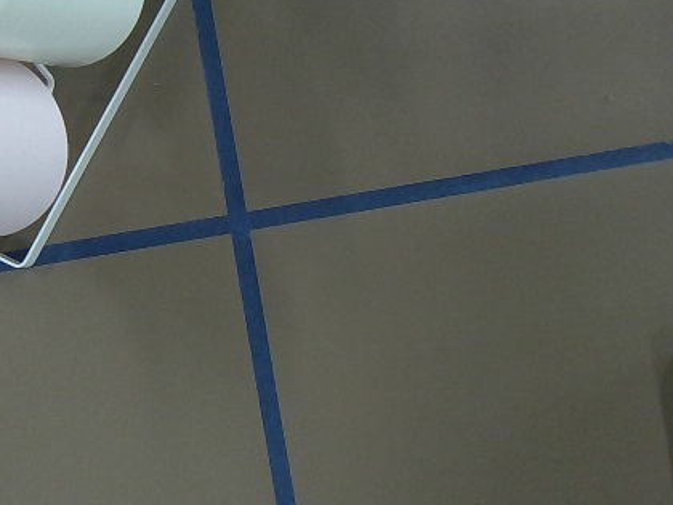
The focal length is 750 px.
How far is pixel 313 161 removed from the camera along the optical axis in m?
0.392

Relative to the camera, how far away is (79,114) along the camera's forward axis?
0.378 m

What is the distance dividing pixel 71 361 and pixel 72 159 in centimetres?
10.4

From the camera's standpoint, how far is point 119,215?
381mm

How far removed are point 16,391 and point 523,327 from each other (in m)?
0.267

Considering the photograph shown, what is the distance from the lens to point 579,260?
0.407 metres

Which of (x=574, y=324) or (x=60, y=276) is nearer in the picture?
(x=60, y=276)

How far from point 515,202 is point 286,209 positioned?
12.2cm

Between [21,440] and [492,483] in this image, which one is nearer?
[21,440]

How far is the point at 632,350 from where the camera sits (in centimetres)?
40.9

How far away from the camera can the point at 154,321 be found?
15.04 inches

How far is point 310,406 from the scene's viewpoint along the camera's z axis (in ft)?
1.281

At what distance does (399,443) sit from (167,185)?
0.597ft

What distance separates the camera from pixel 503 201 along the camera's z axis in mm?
403

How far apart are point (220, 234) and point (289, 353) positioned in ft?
0.236

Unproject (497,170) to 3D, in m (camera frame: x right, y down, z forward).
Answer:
(0.085, -0.043, 0.403)

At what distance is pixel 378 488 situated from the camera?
394mm

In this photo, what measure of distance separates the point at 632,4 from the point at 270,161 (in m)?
0.212

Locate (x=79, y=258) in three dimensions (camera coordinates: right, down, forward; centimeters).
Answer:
(-13.3, 0.3, 37.8)

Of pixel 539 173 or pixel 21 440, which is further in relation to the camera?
pixel 539 173

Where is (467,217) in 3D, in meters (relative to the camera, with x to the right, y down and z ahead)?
(0.069, -0.019, 0.401)
